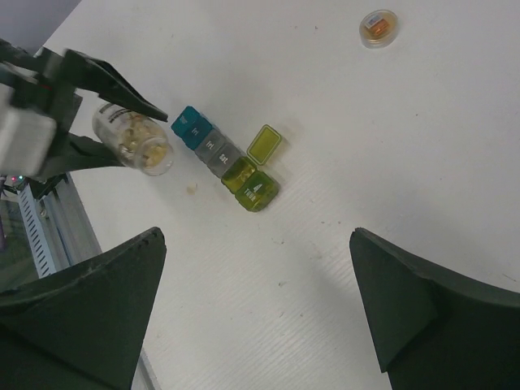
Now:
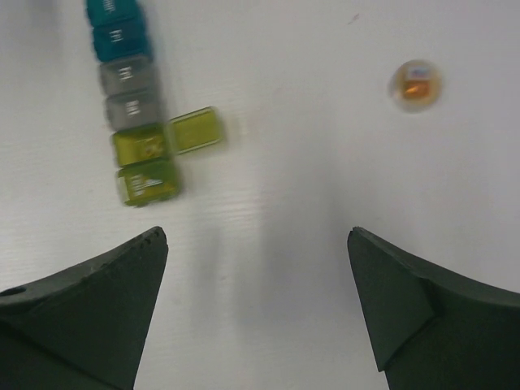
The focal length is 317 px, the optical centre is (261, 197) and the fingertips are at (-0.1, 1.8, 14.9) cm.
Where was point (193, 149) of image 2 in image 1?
[268, 157]
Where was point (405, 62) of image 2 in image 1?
[361, 21]
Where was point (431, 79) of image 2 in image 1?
[383, 17]
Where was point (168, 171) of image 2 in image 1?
[262, 176]
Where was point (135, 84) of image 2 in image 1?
[217, 146]
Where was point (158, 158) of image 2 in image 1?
[252, 174]
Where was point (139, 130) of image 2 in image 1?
[234, 168]
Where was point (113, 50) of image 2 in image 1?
[197, 139]
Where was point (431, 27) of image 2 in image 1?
out of view
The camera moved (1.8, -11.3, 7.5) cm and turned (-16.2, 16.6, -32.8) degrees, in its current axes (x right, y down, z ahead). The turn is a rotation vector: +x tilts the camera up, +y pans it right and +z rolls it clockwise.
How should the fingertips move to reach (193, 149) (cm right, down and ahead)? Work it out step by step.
In image 1: (268, 157)
Lens distortion: small
Without the rotation = (268, 157) rotated by (16.2, -16.6, 32.8) degrees = (226, 46)
Shift in y = 46 − 149 = -103 px
Pixels from centre = 46 − 197 = -151 px
Depth = (focal length × move down − pixels from centre × move ahead) / shift = (317 × (-11.3) − (-151) × 7.5) / (-103) = (-3582.1 − (-1132.5)) / (-103) = -2449.6 / (-103) = 23.8 cm
Right of the camera = (x − centre x) × depth / focal length = (193 − 261) × 23.8 / 317 = -5.1 cm
Down from the camera = (y − centre y) × depth / focal length = (149 − 197) × 23.8 / 317 = -3.6 cm
Offset = (right, down, depth) − fingertips = (-5.1, -3.6, 23.8) − (-0.1, 1.8, 14.9) = (-5.0, -5.4, 8.9) cm
Would closing now pinch that exact spot? no
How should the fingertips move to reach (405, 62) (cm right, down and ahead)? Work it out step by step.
In image 1: (361, 21)
Lens distortion: small
Without the rotation = (361, 21) rotated by (16.2, -16.6, 32.8) degrees = (390, -19)
Shift in y = -19 − 62 = -81 px
Pixels from centre = -19 − 197 = -216 px
Depth = (focal length × move down − pixels from centre × move ahead) / shift = (317 × (-11.3) − (-216) × 7.5) / (-81) = (-3582.1 − (-1620)) / (-81) = -1962.1 / (-81) = 24.2 cm
Right of the camera = (x − centre x) × depth / focal length = (405 − 261) × 24.2 / 317 = 11.0 cm
Down from the camera = (y − centre y) × depth / focal length = (62 − 197) × 24.2 / 317 = -10.3 cm
Offset = (right, down, depth) − fingertips = (11.0, -10.3, 24.2) − (-0.1, 1.8, 14.9) = (11.1, -12.1, 9.3) cm
Would closing now pinch that exact spot? no
